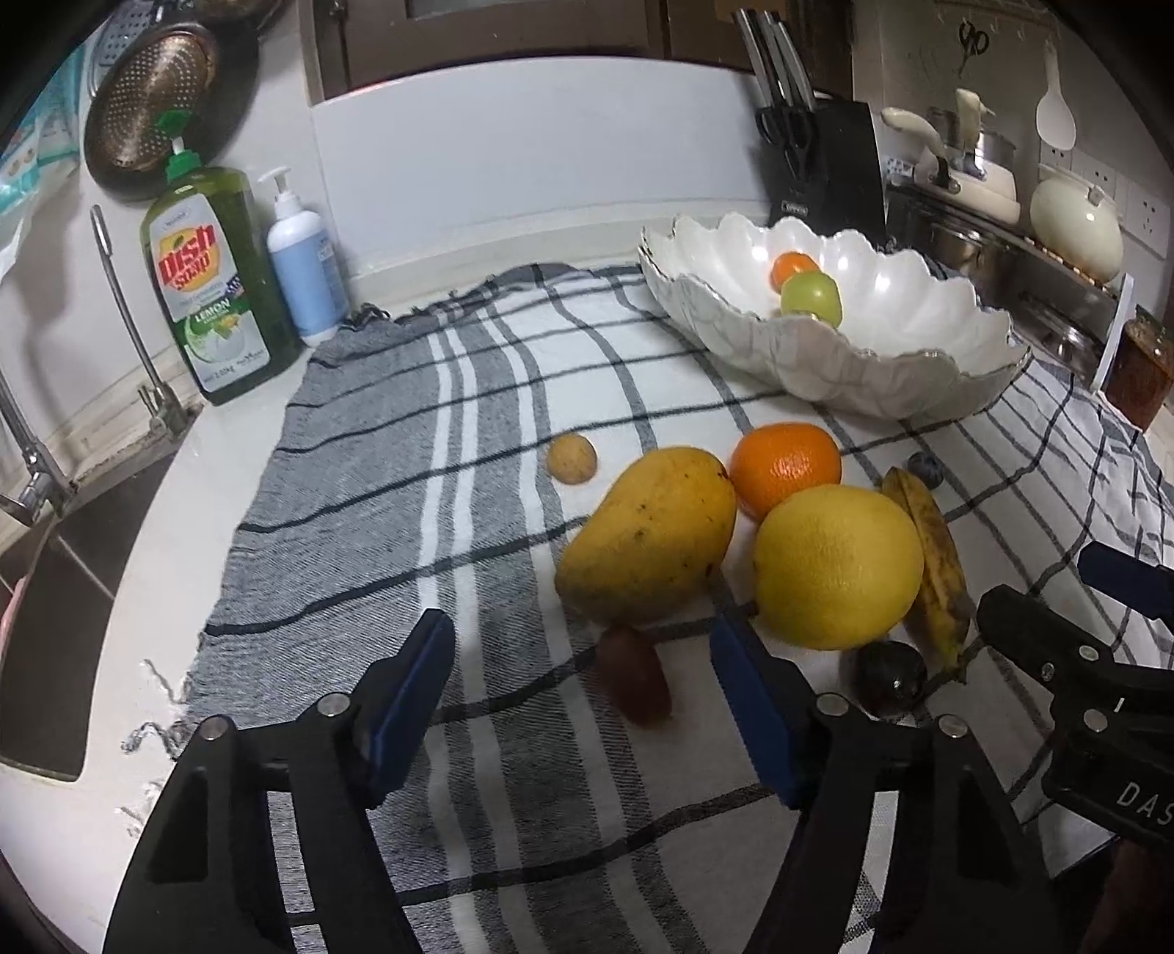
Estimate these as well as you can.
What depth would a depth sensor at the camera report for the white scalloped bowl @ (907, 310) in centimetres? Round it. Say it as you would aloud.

Twenty-nine centimetres.

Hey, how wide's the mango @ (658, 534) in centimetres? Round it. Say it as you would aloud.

Four centimetres.

